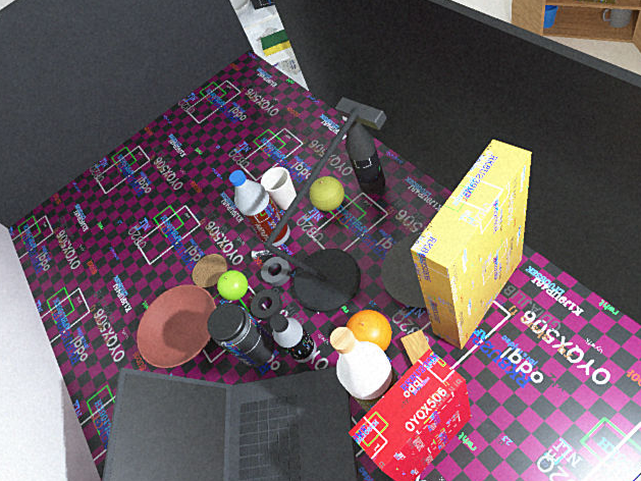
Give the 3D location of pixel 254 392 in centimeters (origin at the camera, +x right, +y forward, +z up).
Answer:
(-12.5, 92.0, -28.8)

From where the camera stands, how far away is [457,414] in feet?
2.335

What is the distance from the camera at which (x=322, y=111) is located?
4.250 ft

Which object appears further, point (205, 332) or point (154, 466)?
point (205, 332)

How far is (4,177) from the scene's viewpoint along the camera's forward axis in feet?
4.390

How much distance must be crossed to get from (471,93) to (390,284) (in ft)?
1.407

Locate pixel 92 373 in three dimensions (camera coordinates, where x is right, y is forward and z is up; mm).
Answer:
(-500, 1067, -291)

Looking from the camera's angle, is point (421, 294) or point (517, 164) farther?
point (421, 294)

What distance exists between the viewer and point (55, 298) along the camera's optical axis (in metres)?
1.220

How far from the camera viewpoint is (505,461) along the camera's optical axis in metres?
0.753

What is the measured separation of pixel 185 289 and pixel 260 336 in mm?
252

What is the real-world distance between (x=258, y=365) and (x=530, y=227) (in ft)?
2.362

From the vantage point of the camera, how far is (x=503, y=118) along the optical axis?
0.973 metres

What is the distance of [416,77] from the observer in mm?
1139

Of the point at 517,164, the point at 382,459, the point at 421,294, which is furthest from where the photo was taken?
the point at 421,294

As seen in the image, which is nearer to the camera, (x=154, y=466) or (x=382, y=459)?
(x=382, y=459)

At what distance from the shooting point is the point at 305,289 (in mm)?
1000

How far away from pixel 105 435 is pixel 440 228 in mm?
789

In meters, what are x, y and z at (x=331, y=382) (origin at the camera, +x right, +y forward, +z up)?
(0.020, 0.887, -0.259)

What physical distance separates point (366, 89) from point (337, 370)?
94.0 centimetres

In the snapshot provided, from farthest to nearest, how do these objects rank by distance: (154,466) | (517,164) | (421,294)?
1. (421,294)
2. (154,466)
3. (517,164)

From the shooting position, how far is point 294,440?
85.1 cm

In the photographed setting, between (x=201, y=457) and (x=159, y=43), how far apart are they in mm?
1098
